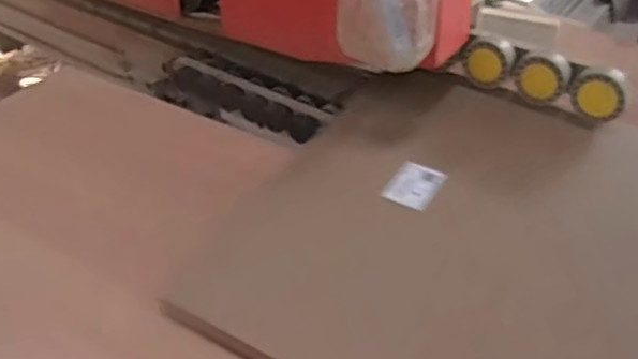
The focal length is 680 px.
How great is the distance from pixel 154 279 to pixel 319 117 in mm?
276

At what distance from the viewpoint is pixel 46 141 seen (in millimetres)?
767

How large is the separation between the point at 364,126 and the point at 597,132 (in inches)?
9.78

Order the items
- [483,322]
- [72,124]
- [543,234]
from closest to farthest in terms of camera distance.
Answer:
[483,322], [543,234], [72,124]

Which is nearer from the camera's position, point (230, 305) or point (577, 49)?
point (230, 305)

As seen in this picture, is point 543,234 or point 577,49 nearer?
point 543,234

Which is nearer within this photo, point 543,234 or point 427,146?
point 543,234

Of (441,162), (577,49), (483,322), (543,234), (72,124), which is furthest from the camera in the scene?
(577,49)

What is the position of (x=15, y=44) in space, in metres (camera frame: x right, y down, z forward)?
(-0.546, -0.243, 1.227)

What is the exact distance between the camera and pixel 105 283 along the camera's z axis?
2.026 ft

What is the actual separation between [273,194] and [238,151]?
78 millimetres

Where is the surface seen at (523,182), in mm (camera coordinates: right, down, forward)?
(201, 3, 669)

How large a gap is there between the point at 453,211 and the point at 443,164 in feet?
0.22

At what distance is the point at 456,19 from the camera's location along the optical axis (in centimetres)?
71.8

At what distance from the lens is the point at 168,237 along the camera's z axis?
2.114 feet

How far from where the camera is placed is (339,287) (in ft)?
1.90

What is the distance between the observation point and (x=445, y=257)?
606 mm

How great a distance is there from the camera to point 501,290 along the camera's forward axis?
1.915ft

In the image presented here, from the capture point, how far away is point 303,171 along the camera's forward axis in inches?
27.65

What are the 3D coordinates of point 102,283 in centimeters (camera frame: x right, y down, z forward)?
(-19.2, 9.2, 61.8)

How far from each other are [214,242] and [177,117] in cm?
20.2

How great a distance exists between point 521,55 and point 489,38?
0.160ft

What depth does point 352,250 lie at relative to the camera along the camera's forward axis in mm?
614
